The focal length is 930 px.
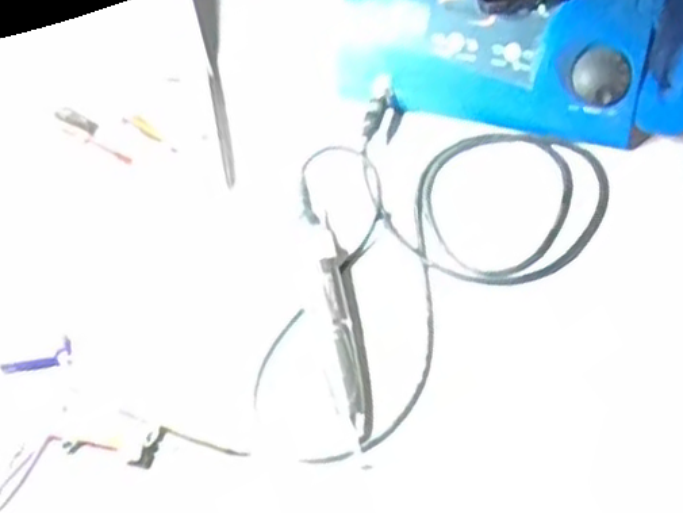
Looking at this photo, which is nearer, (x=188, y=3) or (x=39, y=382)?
(x=39, y=382)

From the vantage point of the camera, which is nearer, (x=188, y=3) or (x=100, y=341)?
(x=100, y=341)

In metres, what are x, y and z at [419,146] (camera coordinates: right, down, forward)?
(0.061, -0.084, 0.717)

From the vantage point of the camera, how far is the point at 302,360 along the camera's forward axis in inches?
23.67

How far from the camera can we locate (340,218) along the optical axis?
2.205ft

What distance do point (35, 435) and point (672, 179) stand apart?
1.580 ft

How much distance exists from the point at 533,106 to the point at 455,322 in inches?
7.28

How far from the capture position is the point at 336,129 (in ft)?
2.334

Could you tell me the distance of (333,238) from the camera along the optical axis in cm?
65.4

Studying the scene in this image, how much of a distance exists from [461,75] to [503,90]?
34 millimetres

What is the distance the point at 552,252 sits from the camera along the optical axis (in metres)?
0.628

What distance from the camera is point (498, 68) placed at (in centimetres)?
69.2

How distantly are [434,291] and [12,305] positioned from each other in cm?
28.9

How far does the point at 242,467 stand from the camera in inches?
22.78

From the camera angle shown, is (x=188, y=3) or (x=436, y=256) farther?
(x=188, y=3)

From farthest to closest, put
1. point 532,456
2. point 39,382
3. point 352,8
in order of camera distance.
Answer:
point 352,8 → point 39,382 → point 532,456

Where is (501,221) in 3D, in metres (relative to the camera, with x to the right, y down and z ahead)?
(0.114, -0.025, 0.660)

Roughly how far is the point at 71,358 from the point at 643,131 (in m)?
0.439

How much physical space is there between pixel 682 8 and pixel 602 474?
1.223 ft

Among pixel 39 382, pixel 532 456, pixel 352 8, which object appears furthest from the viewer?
pixel 352 8

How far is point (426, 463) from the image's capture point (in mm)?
570

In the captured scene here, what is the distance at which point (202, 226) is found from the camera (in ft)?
2.229

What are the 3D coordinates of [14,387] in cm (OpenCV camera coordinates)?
(-21.2, 8.6, 62.6)
